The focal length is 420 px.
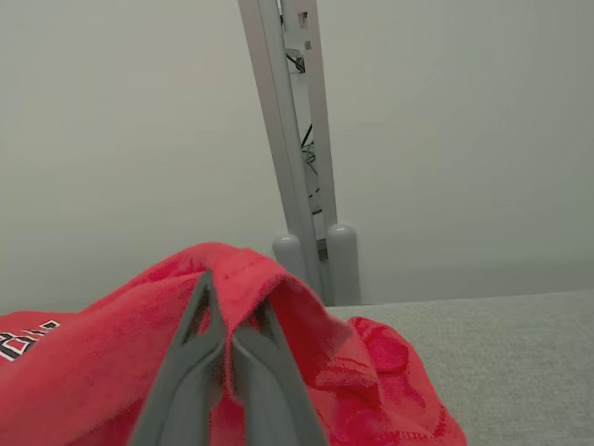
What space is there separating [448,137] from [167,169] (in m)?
0.28

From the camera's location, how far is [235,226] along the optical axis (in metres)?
0.49

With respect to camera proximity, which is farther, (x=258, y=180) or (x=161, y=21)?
(x=258, y=180)

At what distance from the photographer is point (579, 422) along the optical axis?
0.22 metres

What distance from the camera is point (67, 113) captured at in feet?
1.31

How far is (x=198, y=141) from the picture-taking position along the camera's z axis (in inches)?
16.85

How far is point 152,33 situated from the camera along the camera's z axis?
14.20 inches

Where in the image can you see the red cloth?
(45, 394)

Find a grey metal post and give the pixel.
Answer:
(291, 115)

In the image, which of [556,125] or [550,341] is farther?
[556,125]

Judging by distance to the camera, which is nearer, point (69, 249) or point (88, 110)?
point (88, 110)

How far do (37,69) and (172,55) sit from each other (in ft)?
0.44

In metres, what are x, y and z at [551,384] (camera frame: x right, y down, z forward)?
(0.134, 0.086, 0.241)

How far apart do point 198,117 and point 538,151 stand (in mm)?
322

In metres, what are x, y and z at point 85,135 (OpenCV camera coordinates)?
(-0.223, -0.094, 0.413)

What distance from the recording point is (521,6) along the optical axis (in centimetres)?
36.0

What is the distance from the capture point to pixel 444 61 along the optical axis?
1.244 feet

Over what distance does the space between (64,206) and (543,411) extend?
1.566ft

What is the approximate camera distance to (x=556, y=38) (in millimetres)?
375
